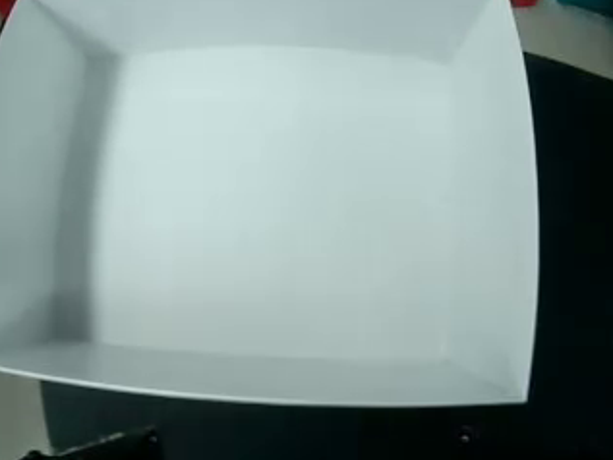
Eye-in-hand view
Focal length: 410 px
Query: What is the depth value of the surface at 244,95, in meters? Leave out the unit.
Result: 0.366
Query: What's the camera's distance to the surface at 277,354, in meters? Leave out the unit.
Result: 0.333
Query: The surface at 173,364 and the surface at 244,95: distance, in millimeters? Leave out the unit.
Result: 244
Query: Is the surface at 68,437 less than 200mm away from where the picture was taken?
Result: no
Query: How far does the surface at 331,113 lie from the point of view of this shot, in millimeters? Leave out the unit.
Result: 364
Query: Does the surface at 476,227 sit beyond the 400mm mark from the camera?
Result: no
